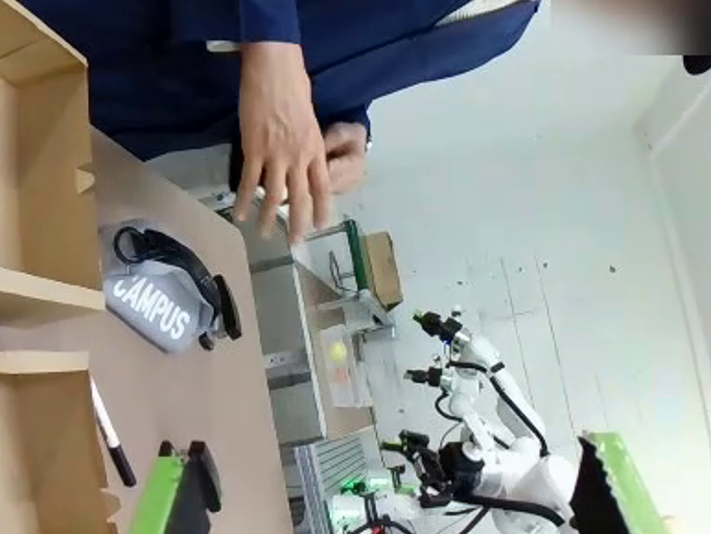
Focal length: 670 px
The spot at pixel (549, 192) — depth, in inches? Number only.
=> 143.2
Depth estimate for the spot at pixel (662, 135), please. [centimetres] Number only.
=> 336.1
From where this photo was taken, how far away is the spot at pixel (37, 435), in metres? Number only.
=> 0.485
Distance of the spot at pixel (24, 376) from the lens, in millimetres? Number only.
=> 492
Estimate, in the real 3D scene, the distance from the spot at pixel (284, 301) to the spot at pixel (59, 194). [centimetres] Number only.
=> 153.0
